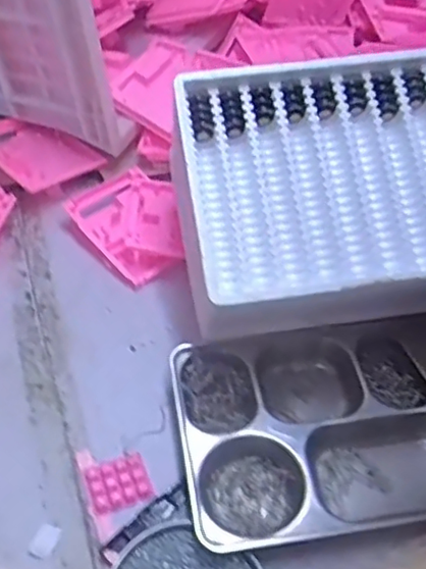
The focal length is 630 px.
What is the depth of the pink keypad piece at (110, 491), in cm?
60.5
